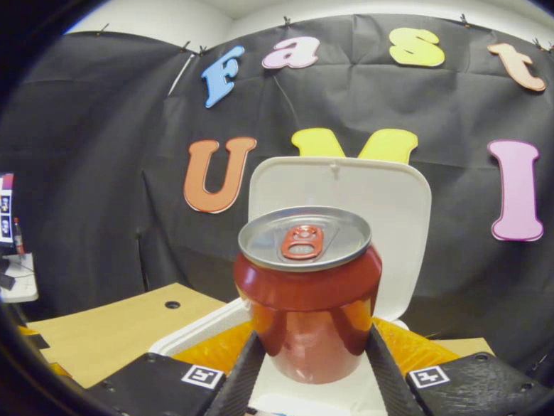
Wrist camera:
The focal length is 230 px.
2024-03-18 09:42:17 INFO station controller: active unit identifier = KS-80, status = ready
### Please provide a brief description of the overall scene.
The view shows a work area with wooden table surfaces in front of a black fabric backdrop decorated with large, colourful letters. In the foreground, a red metal object with a silver top is positioned between the gripper's fingers, in front of a white container with an open lid. Part of a screen is visible at the left edge.

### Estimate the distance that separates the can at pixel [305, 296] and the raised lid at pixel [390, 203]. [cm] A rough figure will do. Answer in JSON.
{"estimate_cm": 16}

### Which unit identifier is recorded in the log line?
The recorded unit identifier is KS-80.

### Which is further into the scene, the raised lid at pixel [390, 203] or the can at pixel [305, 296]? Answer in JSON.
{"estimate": "raised lid"}

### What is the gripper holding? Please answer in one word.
Can

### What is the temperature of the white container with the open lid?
The temperature of the container cannot be determined from the photo.

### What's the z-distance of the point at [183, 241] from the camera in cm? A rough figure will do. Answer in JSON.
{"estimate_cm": 85}

